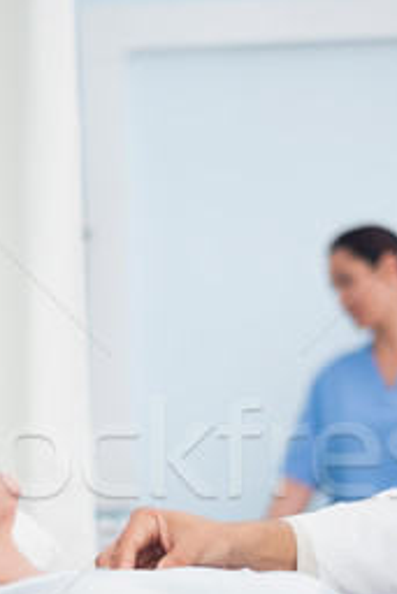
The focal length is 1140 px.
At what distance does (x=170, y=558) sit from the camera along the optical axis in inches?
44.8

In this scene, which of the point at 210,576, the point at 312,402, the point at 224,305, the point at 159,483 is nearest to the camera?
the point at 210,576

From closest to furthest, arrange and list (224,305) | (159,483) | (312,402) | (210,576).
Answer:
(210,576) < (159,483) < (312,402) < (224,305)

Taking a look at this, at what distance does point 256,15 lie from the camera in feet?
8.84

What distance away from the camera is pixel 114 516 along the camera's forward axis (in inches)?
73.1

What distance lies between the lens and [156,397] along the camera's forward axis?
7.76ft

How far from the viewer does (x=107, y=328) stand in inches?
100

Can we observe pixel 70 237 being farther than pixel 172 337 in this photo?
No

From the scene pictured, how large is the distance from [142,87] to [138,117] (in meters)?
0.07

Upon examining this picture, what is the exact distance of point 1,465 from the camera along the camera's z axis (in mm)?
1654

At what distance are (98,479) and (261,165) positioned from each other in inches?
43.5

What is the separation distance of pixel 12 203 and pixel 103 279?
2.66ft

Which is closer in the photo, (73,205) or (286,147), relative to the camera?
(73,205)

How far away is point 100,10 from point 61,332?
1.23m

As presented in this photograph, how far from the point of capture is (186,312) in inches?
101

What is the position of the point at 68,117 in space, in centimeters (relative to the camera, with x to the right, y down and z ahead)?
(-20, -27, 179)

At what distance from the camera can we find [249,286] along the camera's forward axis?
2580mm

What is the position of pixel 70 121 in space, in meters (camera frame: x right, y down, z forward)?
(-0.19, -0.26, 1.79)

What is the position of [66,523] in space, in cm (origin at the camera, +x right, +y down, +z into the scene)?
(-20, 33, 166)

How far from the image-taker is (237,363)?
2493 mm

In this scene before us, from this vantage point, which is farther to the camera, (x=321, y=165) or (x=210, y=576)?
(x=321, y=165)

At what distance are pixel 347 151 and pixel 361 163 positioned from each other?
0.04 m

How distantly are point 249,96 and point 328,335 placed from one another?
1.94 ft
